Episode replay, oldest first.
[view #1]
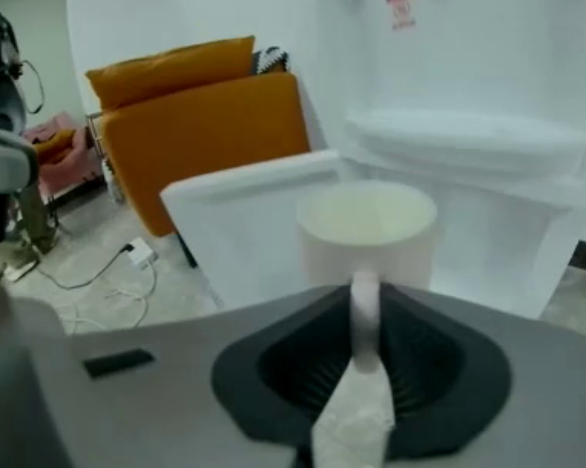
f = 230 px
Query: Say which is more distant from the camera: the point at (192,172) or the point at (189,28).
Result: The point at (189,28).
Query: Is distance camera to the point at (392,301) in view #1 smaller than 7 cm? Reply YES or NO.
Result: NO.
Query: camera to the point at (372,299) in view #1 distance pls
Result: About 10.5 cm.
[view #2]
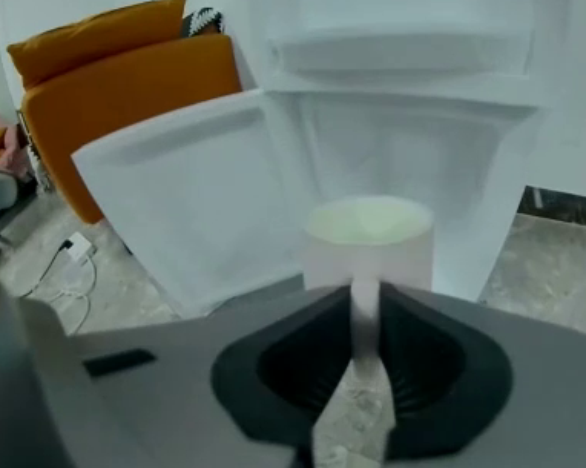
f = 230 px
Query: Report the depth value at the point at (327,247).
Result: About 12.2 cm.
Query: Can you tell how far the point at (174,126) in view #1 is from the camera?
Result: About 65.0 cm.
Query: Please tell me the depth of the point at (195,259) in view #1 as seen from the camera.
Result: About 42.4 cm.
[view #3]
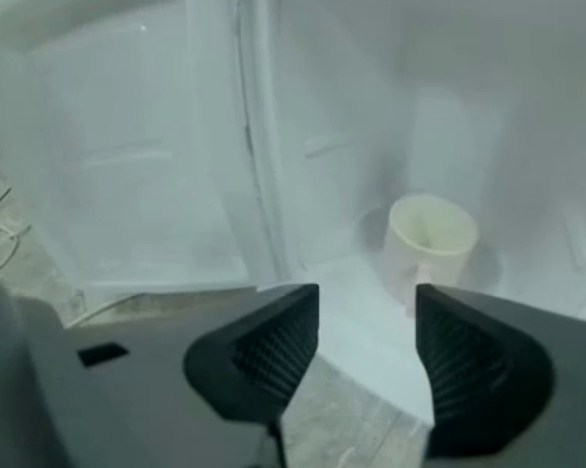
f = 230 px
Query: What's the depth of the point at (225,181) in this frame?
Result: About 21.9 cm.
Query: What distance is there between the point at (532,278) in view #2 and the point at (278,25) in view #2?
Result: About 64.4 cm.
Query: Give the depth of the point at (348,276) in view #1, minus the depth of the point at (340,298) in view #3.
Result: -14.9 cm.
